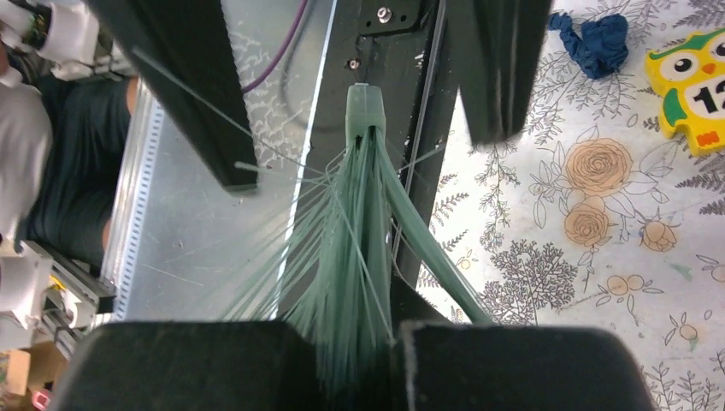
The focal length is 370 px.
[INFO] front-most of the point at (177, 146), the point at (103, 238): the point at (177, 146)
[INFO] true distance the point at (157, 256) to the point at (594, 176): 58 cm
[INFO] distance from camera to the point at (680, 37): 23 cm
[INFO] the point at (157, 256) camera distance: 56 cm
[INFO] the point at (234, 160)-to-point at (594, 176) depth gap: 18 cm
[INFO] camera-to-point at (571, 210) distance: 26 cm
